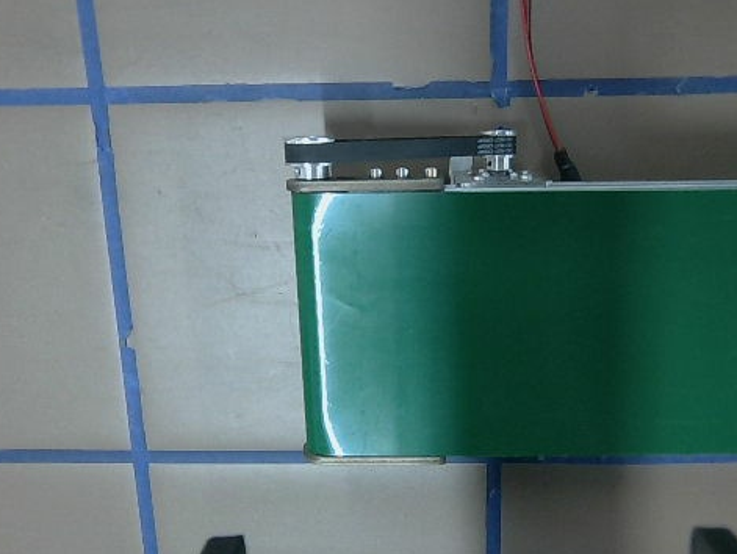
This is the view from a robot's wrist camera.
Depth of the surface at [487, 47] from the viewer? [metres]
~0.419m.
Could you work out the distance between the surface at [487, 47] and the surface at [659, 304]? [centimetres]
~17.5cm.
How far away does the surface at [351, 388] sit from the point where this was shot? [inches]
~15.7in.
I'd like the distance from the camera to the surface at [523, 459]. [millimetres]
~480mm.
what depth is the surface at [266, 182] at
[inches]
~17.7in.
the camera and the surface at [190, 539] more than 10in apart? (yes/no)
Yes.
